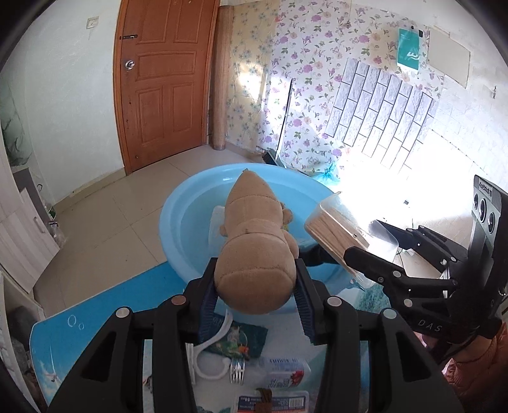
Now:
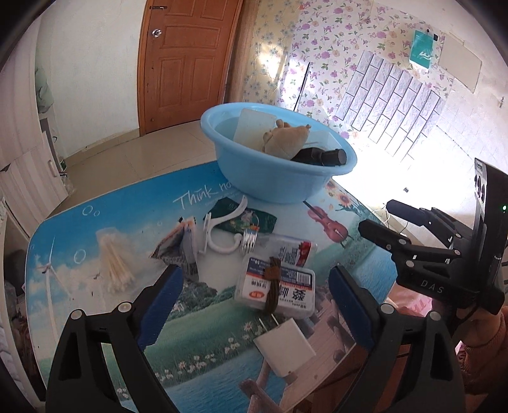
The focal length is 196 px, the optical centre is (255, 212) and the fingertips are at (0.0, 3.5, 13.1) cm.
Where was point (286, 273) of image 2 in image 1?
[278, 403]
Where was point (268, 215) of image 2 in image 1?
[257, 329]
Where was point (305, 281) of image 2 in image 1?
[298, 404]
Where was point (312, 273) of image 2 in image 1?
[306, 393]
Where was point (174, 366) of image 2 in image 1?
out of view
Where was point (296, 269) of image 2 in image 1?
[288, 396]
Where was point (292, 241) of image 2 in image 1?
[283, 372]
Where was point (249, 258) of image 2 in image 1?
[238, 396]
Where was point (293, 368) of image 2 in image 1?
out of view
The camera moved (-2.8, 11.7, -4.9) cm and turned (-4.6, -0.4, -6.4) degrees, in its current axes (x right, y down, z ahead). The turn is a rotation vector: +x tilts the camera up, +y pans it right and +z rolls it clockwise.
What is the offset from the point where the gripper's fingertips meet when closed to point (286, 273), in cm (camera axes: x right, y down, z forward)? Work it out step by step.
Match in image 1: (278, 403)
Lens distortion: too large to triangulate
Depth ≈ 18.3 cm
Right of the camera ≈ 3.1 cm
Down from the camera ≈ 5.9 cm
From the fingertips = (right, down, depth) − fingertips = (3.1, 5.9, 18.3) − (0.0, 3.5, 13.1) = (3.1, 2.4, 5.2) cm
Between the fingers? no
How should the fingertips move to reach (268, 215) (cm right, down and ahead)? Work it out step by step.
Match in image 1: (257, 329)
Lens distortion: too large to triangulate
Depth ≈ 26.0 cm
Right of the camera = (x − centre x) × depth / focal length = (268 − 255) × 26.0 / 196 = 1.7 cm
Down from the camera = (y − centre y) × depth / focal length = (215 − 212) × 26.0 / 196 = 0.4 cm
From the fingertips = (right, down, depth) − fingertips = (1.7, 0.4, 26.0) − (0.0, 3.5, 13.1) = (1.7, -3.1, 12.9) cm
Between the fingers? no
